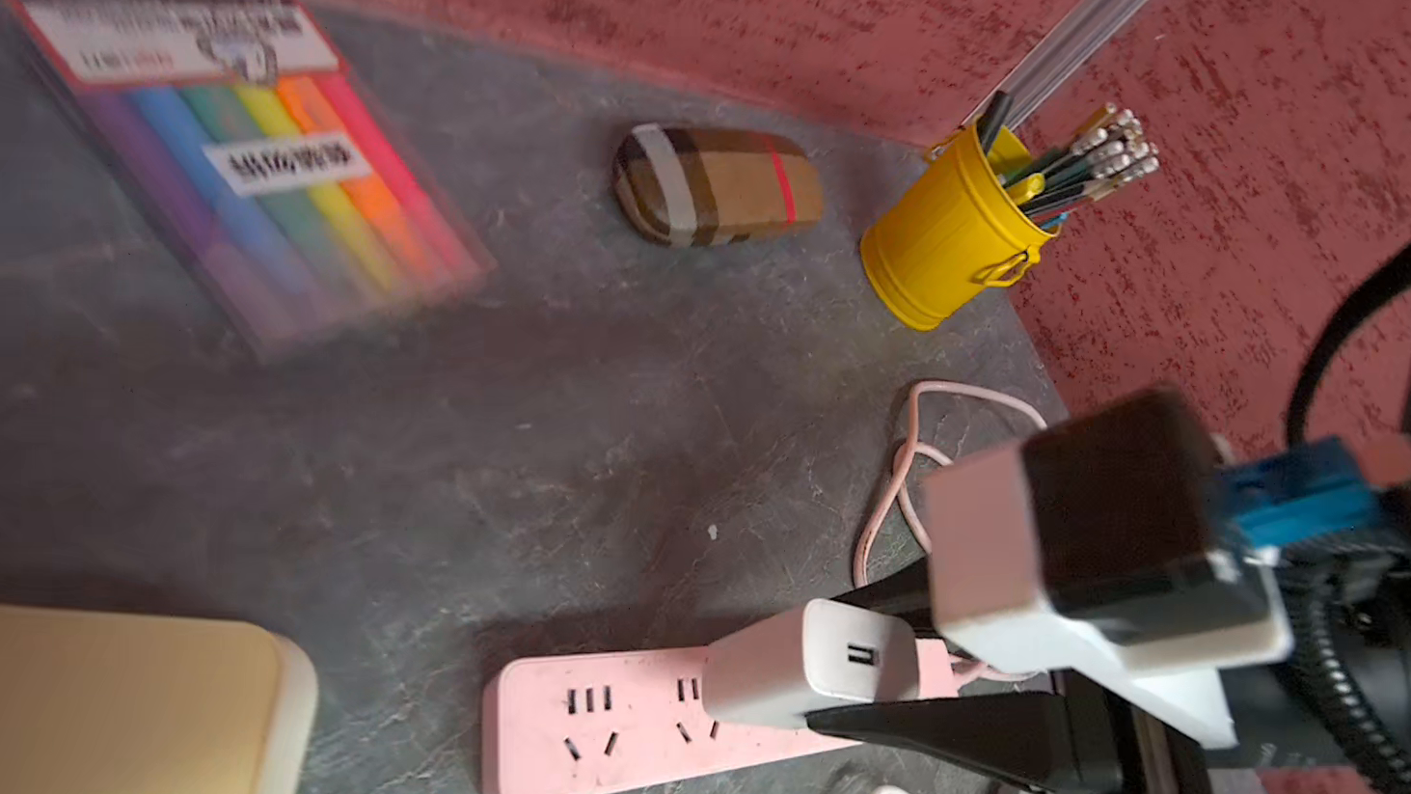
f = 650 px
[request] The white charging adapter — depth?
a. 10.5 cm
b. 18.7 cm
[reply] b
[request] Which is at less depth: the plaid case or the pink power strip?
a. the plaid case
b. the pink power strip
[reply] b
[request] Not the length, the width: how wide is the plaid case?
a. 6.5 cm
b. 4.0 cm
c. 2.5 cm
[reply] a
